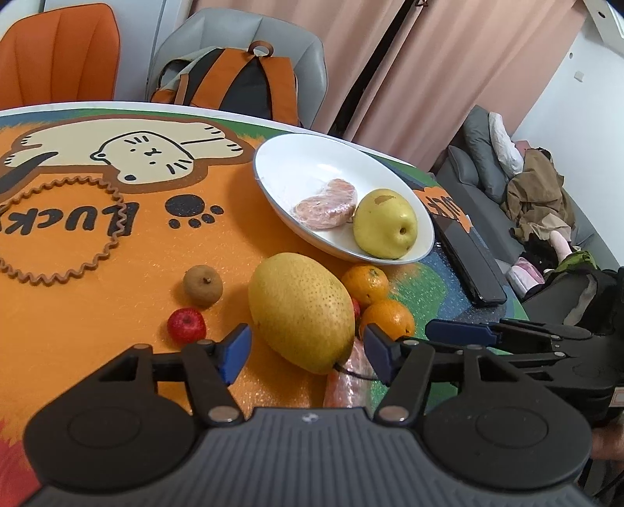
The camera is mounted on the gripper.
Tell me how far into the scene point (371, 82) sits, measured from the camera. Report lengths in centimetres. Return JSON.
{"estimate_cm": 139.0}
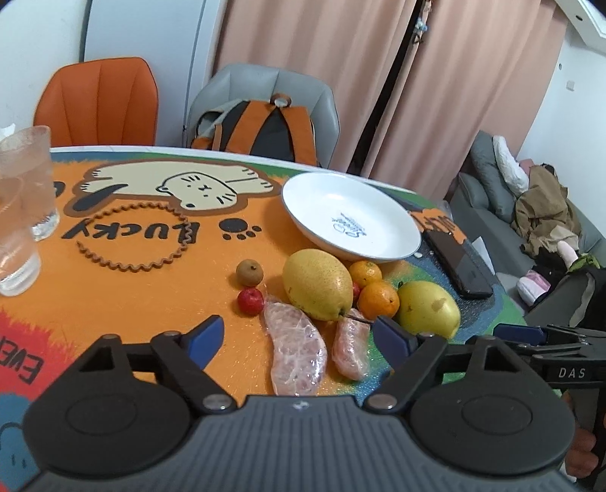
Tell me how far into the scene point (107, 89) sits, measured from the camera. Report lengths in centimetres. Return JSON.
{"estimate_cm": 70.0}
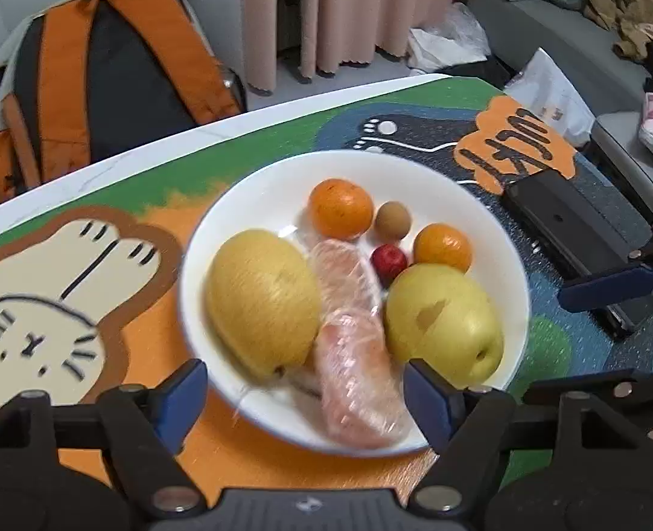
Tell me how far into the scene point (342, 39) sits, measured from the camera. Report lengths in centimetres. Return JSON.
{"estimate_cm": 164.0}
